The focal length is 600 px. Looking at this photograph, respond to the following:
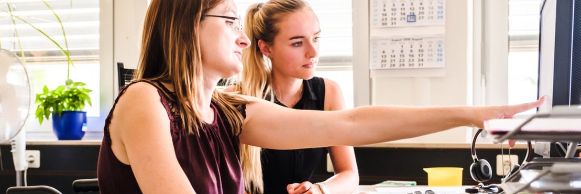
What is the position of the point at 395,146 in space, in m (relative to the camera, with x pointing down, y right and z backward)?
(0.22, 0.47, -2.69)

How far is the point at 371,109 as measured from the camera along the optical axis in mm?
1288

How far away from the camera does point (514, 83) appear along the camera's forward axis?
2857mm

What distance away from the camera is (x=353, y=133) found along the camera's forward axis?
1.30 m

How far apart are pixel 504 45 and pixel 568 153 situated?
222 cm

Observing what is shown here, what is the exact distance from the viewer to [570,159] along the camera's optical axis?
724 millimetres

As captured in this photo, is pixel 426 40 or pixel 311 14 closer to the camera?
pixel 311 14

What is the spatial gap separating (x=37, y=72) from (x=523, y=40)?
2658 mm

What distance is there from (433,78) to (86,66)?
192cm

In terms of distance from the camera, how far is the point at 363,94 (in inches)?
117

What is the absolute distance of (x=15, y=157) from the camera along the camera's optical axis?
8.94 ft

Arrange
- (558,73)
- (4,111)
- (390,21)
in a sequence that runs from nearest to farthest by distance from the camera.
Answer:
(558,73) < (4,111) < (390,21)

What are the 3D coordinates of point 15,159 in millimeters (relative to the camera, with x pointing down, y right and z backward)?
(285, -1261, -2726)

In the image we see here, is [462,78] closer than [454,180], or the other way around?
[454,180]

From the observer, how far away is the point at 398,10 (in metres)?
2.78

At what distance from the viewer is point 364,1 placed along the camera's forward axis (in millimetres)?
2921

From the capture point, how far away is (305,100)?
6.52ft

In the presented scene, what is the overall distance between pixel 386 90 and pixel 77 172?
5.27 feet

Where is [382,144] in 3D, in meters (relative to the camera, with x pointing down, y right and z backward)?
(0.22, 0.42, -2.71)

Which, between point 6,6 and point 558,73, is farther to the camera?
point 6,6

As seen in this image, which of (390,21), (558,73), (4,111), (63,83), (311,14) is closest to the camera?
(558,73)

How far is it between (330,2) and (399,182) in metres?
1.25

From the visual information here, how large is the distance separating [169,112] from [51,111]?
2265 mm
